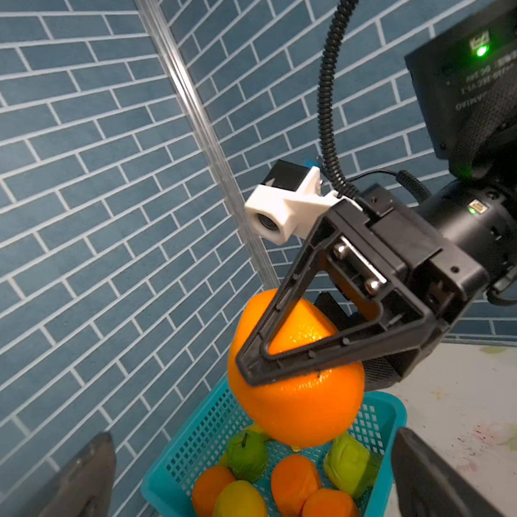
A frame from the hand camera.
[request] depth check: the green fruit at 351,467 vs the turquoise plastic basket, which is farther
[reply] The turquoise plastic basket
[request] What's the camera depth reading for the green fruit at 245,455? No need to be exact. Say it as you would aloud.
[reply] Fifty-two centimetres
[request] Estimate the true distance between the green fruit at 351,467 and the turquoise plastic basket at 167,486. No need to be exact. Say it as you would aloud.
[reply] Thirty centimetres
